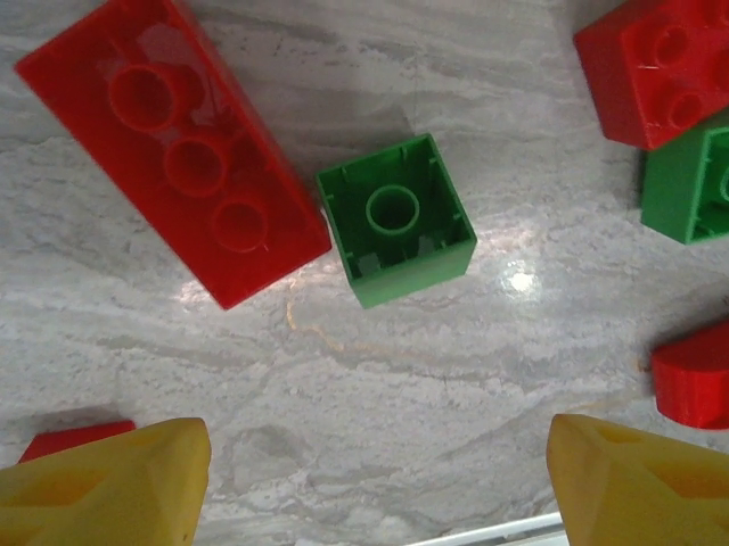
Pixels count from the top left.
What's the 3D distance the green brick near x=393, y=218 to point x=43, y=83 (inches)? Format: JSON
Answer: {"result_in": 3.2}
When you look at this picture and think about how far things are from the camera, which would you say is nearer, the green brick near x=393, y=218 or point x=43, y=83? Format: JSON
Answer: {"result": "point x=43, y=83"}
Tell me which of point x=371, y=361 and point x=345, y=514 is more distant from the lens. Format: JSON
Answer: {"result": "point x=345, y=514"}
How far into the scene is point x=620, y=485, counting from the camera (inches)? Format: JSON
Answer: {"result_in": 2.6}
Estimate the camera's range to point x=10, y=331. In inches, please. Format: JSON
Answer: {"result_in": 5.1}
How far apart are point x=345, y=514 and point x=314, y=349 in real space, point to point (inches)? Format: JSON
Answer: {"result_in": 3.4}
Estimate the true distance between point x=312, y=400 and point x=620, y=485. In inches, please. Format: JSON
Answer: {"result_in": 4.3}
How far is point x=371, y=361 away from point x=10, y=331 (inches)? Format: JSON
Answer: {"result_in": 4.3}
